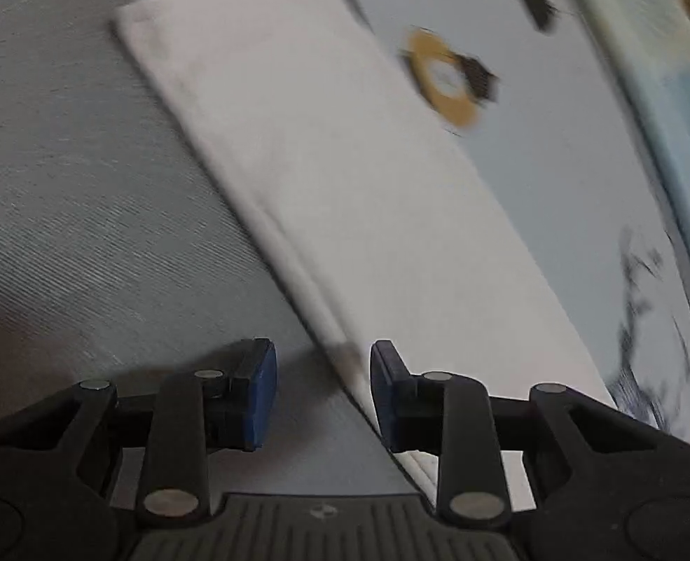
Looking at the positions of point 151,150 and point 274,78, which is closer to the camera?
point 151,150

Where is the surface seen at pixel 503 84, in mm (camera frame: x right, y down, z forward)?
(103, -124, 309)

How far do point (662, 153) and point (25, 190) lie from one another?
54.0 cm

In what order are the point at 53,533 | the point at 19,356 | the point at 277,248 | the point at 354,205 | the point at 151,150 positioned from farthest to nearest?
the point at 354,205 > the point at 277,248 > the point at 151,150 > the point at 19,356 > the point at 53,533

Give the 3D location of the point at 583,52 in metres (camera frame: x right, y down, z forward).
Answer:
(0.227, -0.208, 0.420)

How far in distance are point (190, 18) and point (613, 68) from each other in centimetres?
45.4

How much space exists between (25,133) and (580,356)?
1.001 ft

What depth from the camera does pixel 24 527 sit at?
0.170ft

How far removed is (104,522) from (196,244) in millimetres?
125

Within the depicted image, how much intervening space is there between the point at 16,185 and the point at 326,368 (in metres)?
0.125

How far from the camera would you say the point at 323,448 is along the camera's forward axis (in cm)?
18.3

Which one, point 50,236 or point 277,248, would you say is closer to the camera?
point 50,236

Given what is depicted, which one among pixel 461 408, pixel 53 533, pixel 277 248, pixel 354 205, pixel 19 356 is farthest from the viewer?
pixel 354 205

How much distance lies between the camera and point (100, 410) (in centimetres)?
8.5

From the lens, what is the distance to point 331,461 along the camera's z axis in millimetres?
184

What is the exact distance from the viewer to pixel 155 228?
16.4 centimetres

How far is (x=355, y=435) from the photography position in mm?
193

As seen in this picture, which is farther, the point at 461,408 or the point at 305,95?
the point at 305,95

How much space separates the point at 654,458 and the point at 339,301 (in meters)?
0.142

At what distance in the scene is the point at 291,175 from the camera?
0.196m

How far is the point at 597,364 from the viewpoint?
0.307m

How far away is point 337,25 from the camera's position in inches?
8.94

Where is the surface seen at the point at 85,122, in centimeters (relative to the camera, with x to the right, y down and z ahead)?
(-8.7, -5.2, 15.5)
